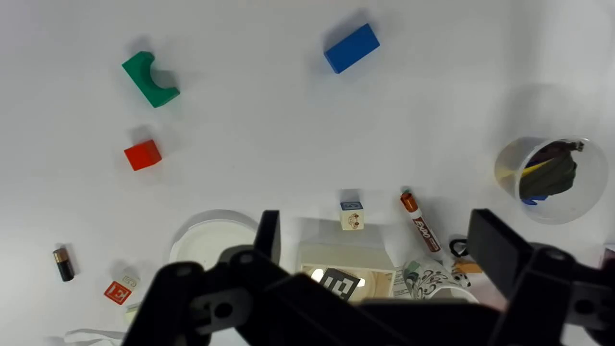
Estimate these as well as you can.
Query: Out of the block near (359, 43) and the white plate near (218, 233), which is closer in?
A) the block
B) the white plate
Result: A)
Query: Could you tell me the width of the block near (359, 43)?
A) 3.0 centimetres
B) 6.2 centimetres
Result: A)
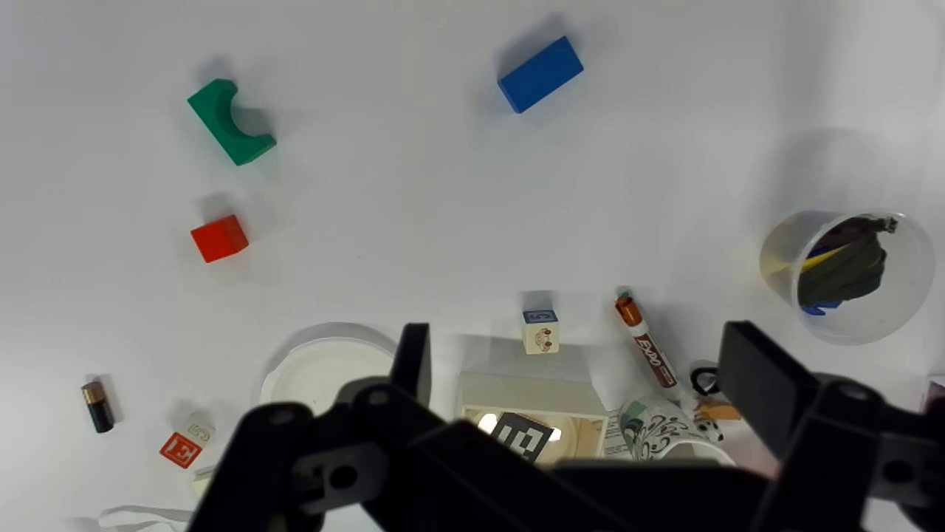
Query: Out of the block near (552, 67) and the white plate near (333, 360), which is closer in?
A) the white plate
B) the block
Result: B)
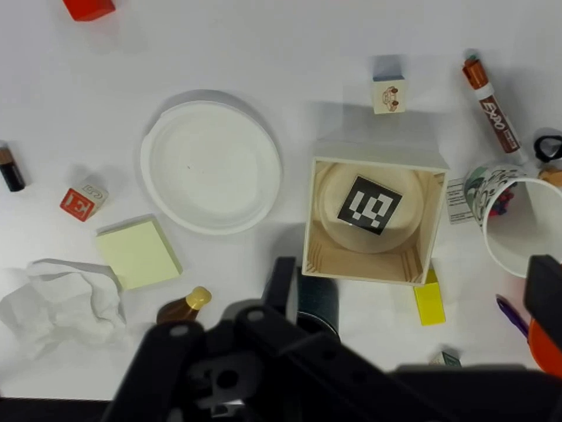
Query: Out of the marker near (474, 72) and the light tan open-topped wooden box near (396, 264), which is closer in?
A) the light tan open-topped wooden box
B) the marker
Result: B)
